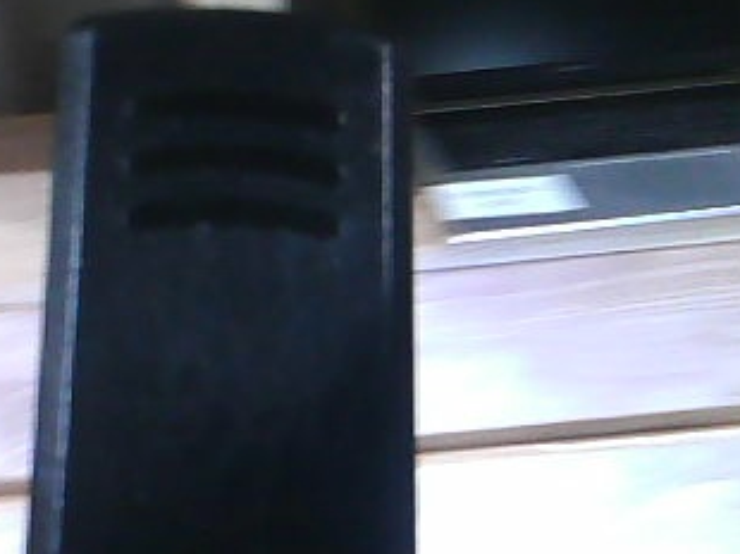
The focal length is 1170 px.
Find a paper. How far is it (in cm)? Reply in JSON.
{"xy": [485, 199], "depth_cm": 76.8}
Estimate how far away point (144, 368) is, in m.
0.095
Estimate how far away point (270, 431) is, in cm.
9.4
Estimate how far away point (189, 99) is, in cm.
9.8
